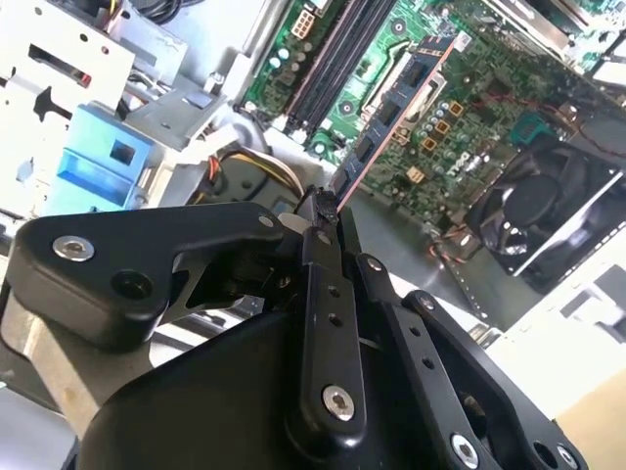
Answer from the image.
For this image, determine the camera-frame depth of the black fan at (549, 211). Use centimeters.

Roughly 26.3 centimeters.

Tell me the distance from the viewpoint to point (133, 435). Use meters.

It's about 0.051 meters away.

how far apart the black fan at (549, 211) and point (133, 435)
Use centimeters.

They're about 28.6 centimeters apart.

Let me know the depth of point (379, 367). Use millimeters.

Depth: 85 millimeters.

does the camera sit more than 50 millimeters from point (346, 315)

yes

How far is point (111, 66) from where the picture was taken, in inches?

7.4 inches, roughly.

